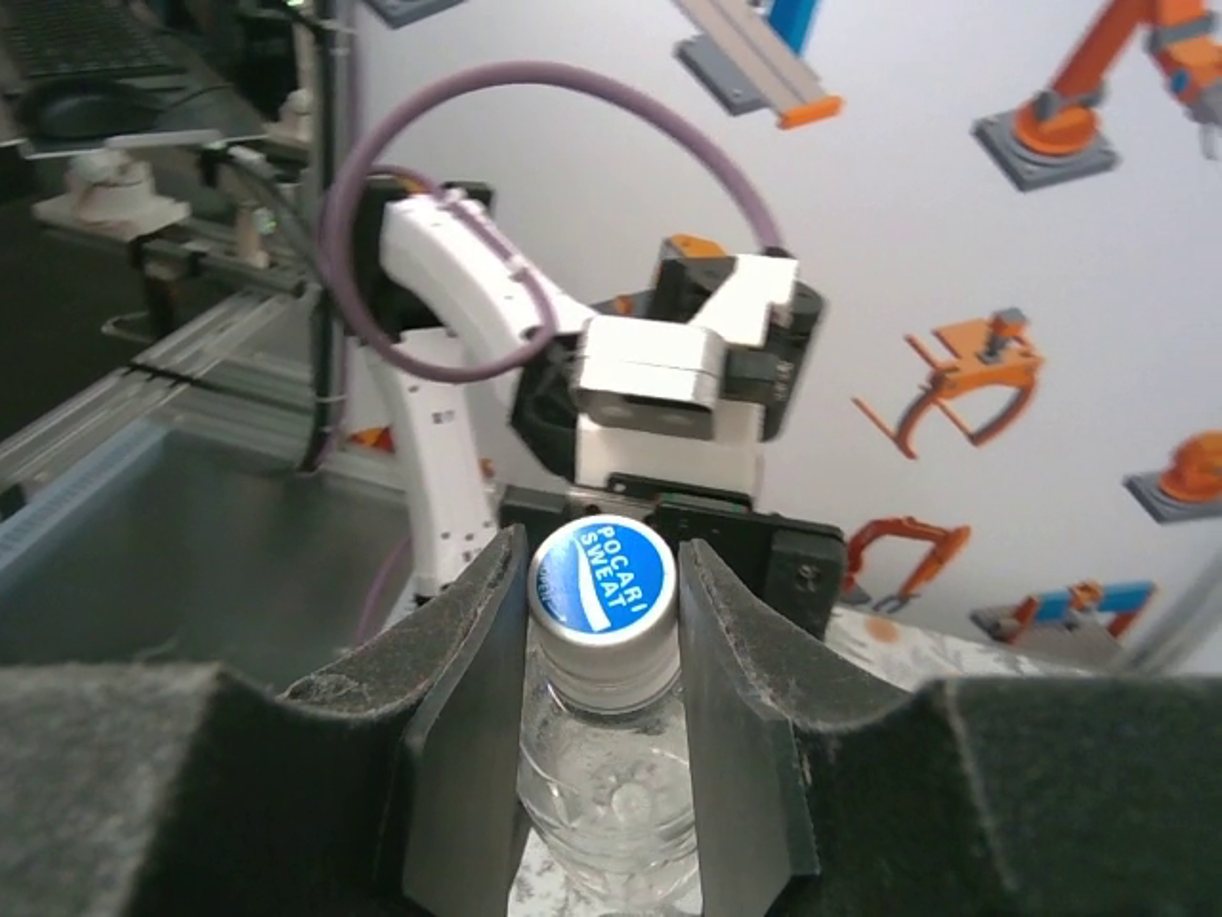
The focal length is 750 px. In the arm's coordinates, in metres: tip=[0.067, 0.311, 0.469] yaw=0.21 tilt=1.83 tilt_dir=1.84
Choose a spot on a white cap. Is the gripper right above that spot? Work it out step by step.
White cap: pixel (604, 581)
Where the gripper would land: (605, 552)
Error right in the image: about -0.003 m
Error up in the image: about -0.017 m
Image right, in the arm's axes = (cos(yaw), sin(yaw)) = (cos(0.21), sin(0.21)) = (0.978, 0.208)
Image up, in the arm's axes = (-sin(yaw), cos(yaw)) = (-0.208, 0.978)
Move = error right * image right + error up * image up = -0.003 * (0.978, 0.208) + (-0.017) * (-0.208, 0.978) = (0.001, -0.017) m
Goal = tip + move = (0.067, 0.311) + (0.001, -0.017) = (0.068, 0.294) m
Distance to move = sqrt(0.001^2 + (-0.017)^2) = 0.017 m
Lined up (within 0.02 m)? 0.017 < 0.02, so yes
